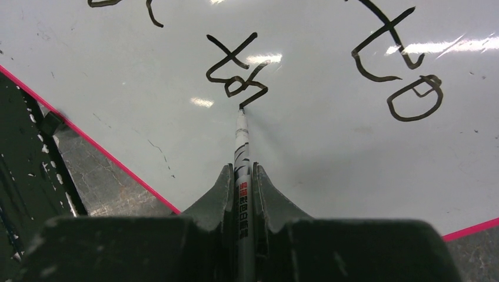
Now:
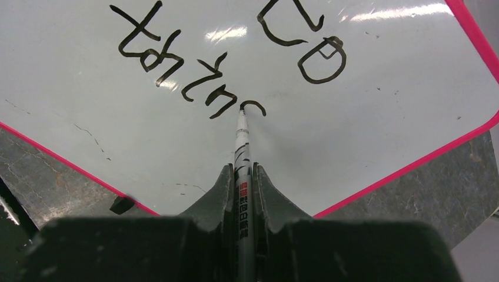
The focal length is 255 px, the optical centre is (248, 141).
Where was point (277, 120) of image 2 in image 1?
[354, 155]
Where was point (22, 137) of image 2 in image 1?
[99, 148]
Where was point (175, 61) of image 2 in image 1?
[259, 89]
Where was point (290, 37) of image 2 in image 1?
[383, 73]
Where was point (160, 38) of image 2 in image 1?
[248, 67]
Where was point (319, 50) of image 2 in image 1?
[413, 88]
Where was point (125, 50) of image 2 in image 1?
[211, 75]
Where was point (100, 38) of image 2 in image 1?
[191, 64]
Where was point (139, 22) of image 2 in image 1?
[231, 50]
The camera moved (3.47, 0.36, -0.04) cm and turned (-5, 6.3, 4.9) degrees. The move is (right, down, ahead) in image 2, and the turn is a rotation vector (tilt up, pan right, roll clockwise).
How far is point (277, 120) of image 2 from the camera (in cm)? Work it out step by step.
Match in image 1: (354, 155)
Lens distortion: small
Corrected for the turn = (354, 155) rotated by (5, -6.3, -4.9) degrees = (322, 125)
Shift in x = 322 - 277 = 45 px
Pixels from centre = 322 - 248 = 74 px
Depth = (focal length * move right - pixels from centre * move ahead) / shift = (255 * 3.47 - 74 * (-0.04)) / 45 = (884.85 - (-2.96)) / 45 = 887.81 / 45 = 19.7 cm
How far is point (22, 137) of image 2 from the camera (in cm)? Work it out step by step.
Match in image 1: (99, 148)
Lens distortion: small
Corrected for the turn = (99, 148) rotated by (5, -6.3, -4.9) degrees = (59, 140)
Shift in x = 59 - 22 = 37 px
Pixels from centre = 59 - 248 = -189 px
Depth = (focal length * move right - pixels from centre * move ahead) / shift = (255 * 3.47 - (-189) * (-0.04)) / 37 = (884.85 - 7.56) / 37 = 877.29 / 37 = 23.7 cm
